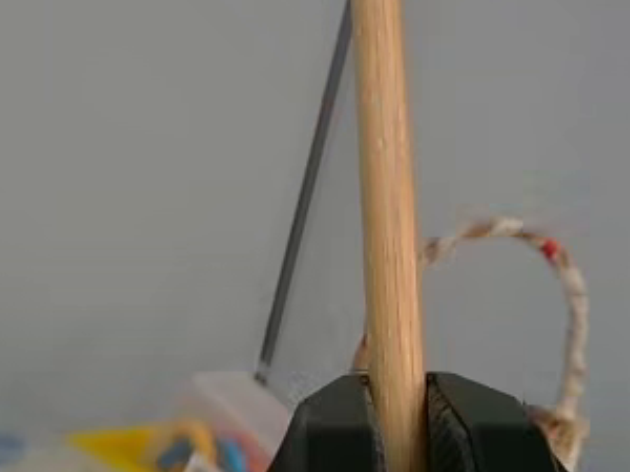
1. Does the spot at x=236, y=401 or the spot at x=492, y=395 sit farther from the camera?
spot at x=236, y=401
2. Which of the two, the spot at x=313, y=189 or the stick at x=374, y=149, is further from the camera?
spot at x=313, y=189
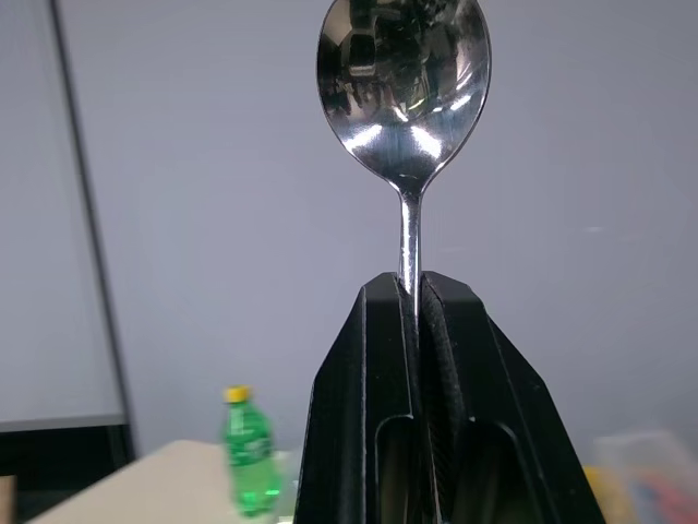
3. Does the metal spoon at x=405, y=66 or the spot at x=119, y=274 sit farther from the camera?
spot at x=119, y=274
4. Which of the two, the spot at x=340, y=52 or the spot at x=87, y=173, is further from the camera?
spot at x=87, y=173
